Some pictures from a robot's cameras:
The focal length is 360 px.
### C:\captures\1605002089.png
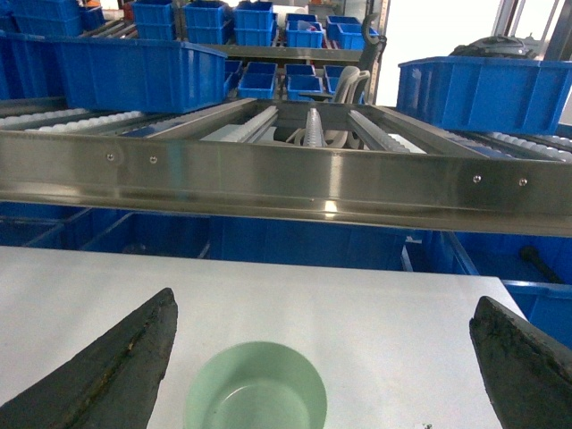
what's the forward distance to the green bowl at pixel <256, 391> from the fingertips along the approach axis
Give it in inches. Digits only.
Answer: 5.7
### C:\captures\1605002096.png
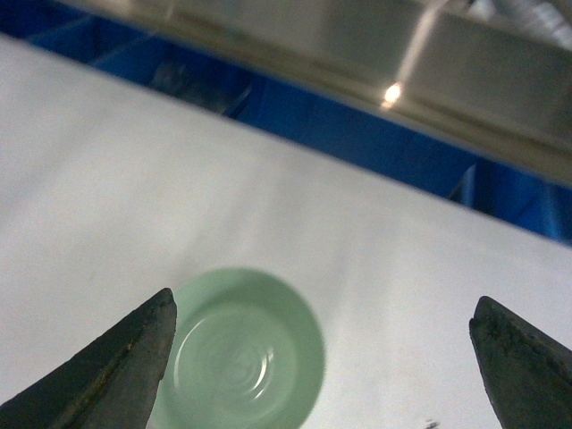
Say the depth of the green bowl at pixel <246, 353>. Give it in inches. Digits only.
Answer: 11.1
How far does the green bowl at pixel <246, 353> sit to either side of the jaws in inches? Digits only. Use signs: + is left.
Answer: 1.9
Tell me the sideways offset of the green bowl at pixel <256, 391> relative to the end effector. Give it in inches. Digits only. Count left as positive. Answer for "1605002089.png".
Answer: 1.8
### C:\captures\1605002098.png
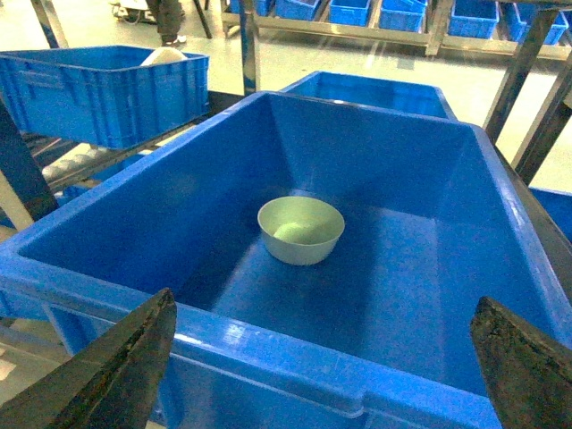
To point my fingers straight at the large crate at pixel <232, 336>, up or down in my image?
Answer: down
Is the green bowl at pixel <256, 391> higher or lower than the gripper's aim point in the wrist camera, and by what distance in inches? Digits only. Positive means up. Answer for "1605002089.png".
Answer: -9.9
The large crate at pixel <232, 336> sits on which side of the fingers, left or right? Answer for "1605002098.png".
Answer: left
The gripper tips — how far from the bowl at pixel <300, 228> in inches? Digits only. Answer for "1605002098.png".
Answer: 17.7
